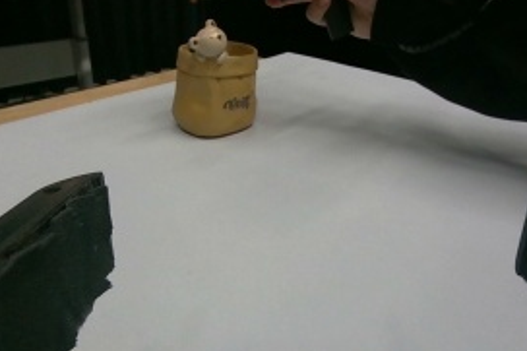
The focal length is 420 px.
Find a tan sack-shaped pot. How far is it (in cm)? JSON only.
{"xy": [216, 103], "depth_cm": 39.7}
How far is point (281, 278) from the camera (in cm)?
24.6
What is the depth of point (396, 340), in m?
0.212
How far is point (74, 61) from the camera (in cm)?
173.1
